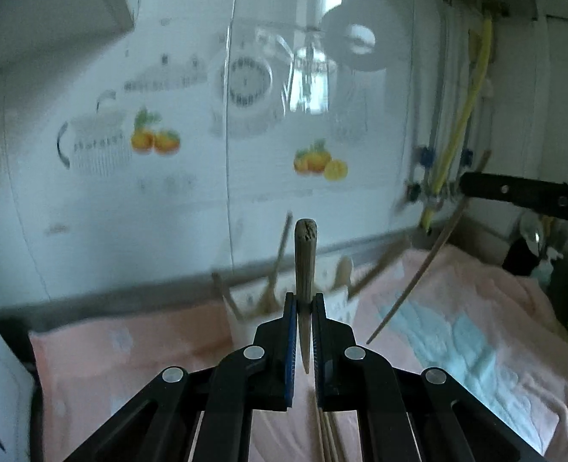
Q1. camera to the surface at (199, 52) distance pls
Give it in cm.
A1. 25.8 cm

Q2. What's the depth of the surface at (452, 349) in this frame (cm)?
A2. 37.2 cm

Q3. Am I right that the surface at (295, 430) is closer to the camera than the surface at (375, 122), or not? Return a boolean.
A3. True

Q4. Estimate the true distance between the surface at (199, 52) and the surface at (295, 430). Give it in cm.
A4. 49.2 cm

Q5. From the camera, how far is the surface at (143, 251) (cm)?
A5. 34.0 cm

